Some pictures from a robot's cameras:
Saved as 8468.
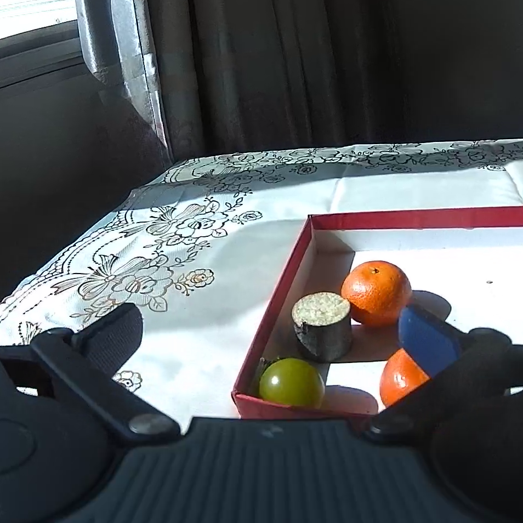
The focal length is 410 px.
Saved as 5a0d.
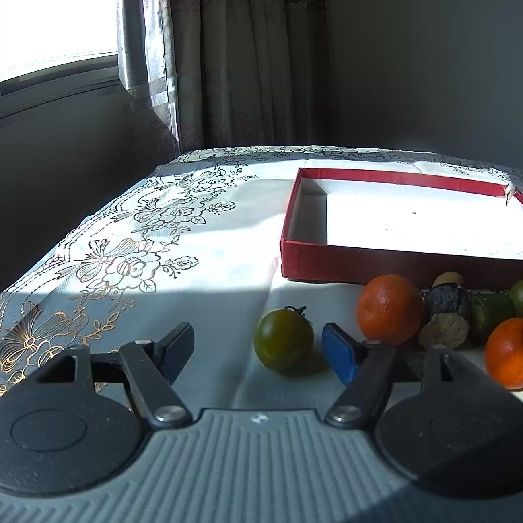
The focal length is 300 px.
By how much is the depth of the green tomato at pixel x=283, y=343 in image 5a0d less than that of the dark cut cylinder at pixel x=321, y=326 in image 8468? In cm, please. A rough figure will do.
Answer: 6 centimeters
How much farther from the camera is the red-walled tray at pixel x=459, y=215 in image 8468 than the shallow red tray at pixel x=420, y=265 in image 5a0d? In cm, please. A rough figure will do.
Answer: 10 centimeters
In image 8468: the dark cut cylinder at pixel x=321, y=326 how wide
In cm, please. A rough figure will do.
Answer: 3 centimeters
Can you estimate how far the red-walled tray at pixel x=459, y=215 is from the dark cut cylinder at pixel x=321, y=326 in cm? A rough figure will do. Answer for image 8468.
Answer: 16 centimeters
